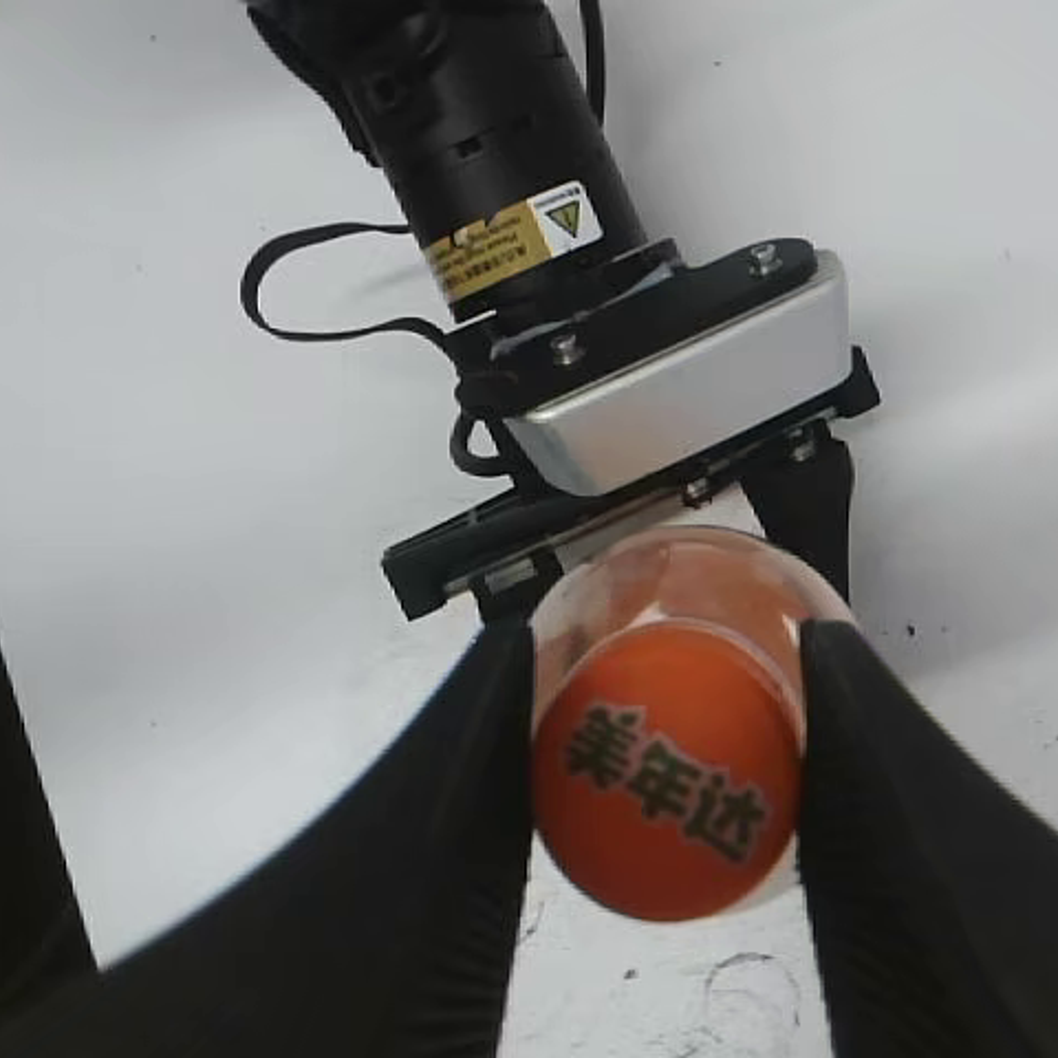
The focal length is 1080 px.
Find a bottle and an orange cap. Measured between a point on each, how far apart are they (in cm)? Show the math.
Bottle: at (668, 684), depth ≈ 10.9 cm
Orange cap: at (664, 761), depth ≈ 10.7 cm
Difference across the image ≈ 0.7 cm
Depth difference = 10.9 - 10.7 = 0.2 cm
Total distance = √(difference across the image² + depth difference²) = √(0.7² + 0.2²) = 0.7 cm
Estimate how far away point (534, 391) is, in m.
0.211
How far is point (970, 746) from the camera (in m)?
0.340
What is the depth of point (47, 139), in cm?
38.9
